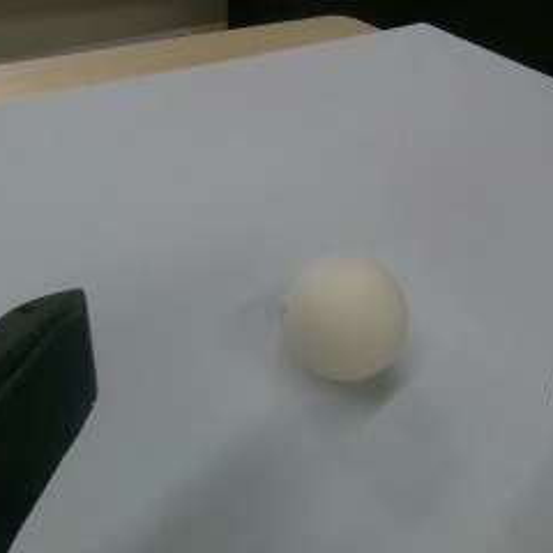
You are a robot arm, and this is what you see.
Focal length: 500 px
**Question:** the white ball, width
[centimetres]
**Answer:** In reality, the white ball is 3.7 cm wide.

